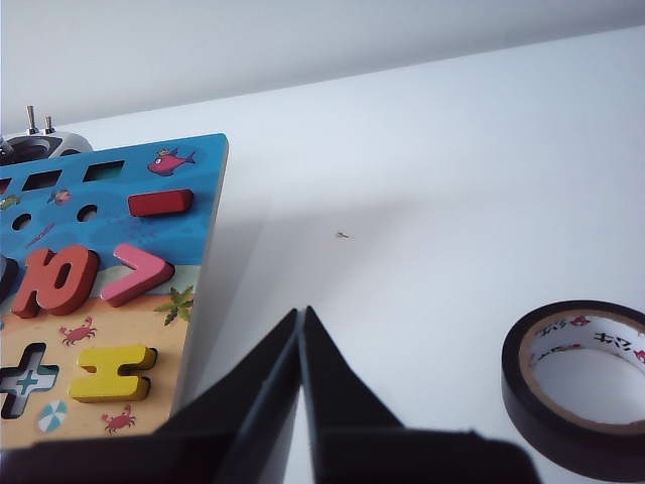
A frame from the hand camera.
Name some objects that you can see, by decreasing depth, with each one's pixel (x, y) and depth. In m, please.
1. wooden puzzle board: [53, 204]; 0.278 m
2. red puzzle block: [171, 201]; 0.247 m
3. red puzzle block: [60, 282]; 0.235 m
4. red puzzle block: [150, 270]; 0.225 m
5. black tape roll: [596, 450]; 0.142 m

